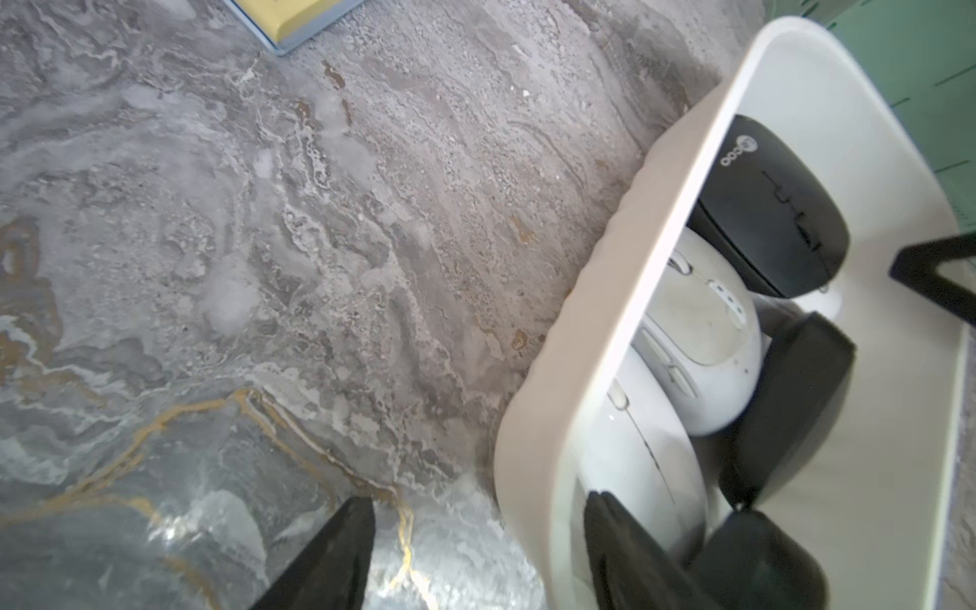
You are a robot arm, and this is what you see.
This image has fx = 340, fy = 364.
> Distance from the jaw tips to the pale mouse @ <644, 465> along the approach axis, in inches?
1.1 inches
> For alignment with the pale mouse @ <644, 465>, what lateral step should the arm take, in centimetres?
right: 6.2 centimetres
